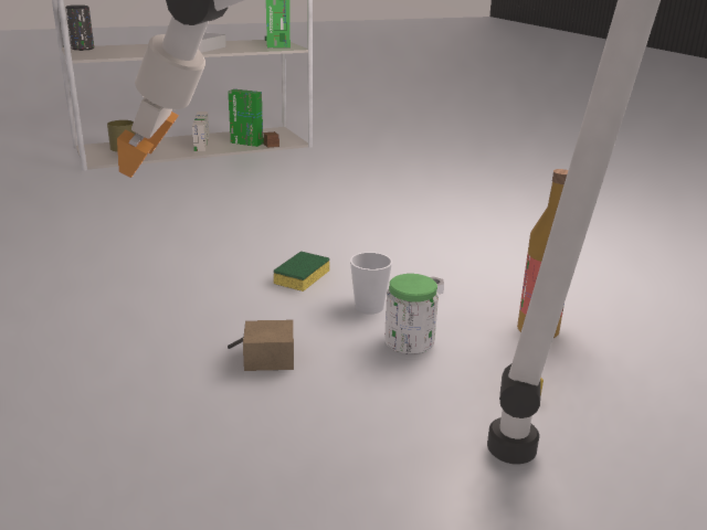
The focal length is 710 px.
Prompt: How far off is the sponge near x=301, y=271 from whoever took this picture in cm? Round it. Return JSON.
Response: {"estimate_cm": 143}

Prompt: am i right that the box near x=268, y=345 is further from camera than the spot at x=523, y=354
Return JSON.
Response: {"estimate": true}

Prompt: Is the spot at x=396, y=245 set back farther from the camera than the spot at x=359, y=256? Return JSON.
Response: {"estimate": true}

Prompt: Please report the distance between the lens and the jar near x=411, y=314. I need it in cm. Round it. Return JSON.
Response: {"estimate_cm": 118}

